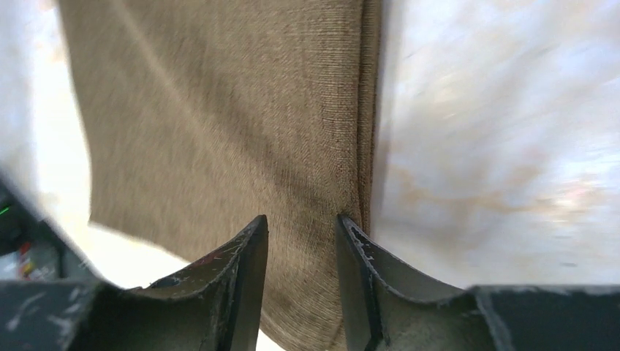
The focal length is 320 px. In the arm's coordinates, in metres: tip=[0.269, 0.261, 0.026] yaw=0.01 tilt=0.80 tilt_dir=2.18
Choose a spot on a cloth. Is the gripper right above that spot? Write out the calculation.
Cloth: at (224, 85)
Spot straight below the gripper: (312, 214)
Offset right in the image ≈ -0.051 m
Offset up in the image ≈ 0.063 m
Image right, in the arm's axes = (cos(yaw), sin(yaw)) = (cos(0.01), sin(0.01)) = (1.000, 0.010)
Image up, in the arm's axes = (-sin(yaw), cos(yaw)) = (-0.010, 1.000)
Move = offset right × image right + offset up × image up = -0.051 × (1.000, 0.010) + 0.063 × (-0.010, 1.000) = (-0.052, 0.062) m
New position = tip + move = (0.269, 0.261) + (-0.052, 0.062) = (0.217, 0.323) m
Length of the move = √((-0.052)² + 0.062²) = 0.081 m
Lined up (within 0.02 m)? 0.081 ≥ 0.02, so no
